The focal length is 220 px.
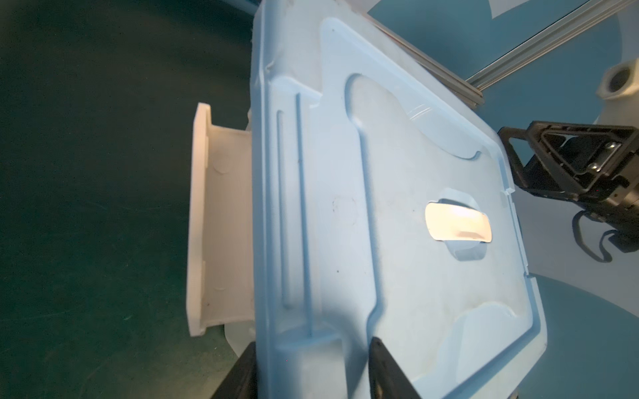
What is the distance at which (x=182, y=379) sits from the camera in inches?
7.74

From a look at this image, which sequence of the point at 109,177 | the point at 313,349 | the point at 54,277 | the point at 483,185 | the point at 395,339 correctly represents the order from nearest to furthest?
1. the point at 313,349
2. the point at 395,339
3. the point at 54,277
4. the point at 109,177
5. the point at 483,185

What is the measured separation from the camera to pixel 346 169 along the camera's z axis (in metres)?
0.111

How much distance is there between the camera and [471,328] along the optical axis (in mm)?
154

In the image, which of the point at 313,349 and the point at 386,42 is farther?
the point at 386,42

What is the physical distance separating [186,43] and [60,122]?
14.6 centimetres

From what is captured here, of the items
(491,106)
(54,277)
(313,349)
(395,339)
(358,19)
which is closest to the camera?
(313,349)

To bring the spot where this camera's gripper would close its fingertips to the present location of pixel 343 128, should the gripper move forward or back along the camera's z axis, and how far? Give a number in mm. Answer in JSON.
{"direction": "forward", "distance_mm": 22}

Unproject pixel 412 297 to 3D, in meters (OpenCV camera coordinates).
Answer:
(0.053, 0.044, 0.121)

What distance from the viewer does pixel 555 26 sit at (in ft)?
1.495

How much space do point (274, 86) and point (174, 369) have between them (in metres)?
0.230

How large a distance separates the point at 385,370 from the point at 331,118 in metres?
0.101

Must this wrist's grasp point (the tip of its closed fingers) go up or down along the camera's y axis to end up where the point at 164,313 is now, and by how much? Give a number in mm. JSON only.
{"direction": "down", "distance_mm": 33}

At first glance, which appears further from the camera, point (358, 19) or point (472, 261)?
point (472, 261)

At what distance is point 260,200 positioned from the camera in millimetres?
84

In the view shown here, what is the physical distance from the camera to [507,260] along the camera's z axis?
8.43 inches

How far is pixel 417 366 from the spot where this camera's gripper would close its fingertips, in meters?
0.061

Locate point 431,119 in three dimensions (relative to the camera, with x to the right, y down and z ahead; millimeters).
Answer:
(95, -70, 183)

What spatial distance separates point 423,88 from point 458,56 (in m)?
0.475

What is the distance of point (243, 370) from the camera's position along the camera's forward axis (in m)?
0.073

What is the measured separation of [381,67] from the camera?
153 millimetres

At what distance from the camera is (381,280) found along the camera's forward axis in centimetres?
11.0

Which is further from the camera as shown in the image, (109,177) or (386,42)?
(109,177)

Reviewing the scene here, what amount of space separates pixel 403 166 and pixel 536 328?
0.228m

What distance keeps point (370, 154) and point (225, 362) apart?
0.742 feet

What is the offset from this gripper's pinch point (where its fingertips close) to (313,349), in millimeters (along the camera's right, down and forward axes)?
(0, -6, -17)

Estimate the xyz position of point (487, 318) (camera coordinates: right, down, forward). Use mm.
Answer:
(132, 77, 171)
